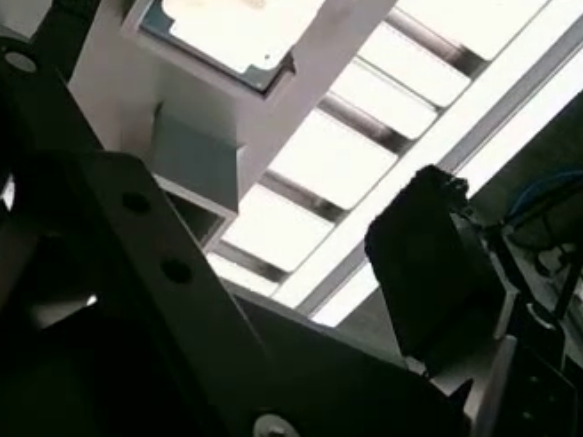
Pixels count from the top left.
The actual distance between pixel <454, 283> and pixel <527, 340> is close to 17 millimeters.
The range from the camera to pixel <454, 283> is 134 millimeters.
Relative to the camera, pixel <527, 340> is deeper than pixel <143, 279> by 46 millimeters.
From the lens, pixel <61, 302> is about 93 millimeters away.
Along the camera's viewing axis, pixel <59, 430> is 64 millimeters out.
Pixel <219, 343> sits 72 millimeters from the camera.
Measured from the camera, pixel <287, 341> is 90 millimeters away.
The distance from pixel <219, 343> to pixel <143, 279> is 10 millimeters.
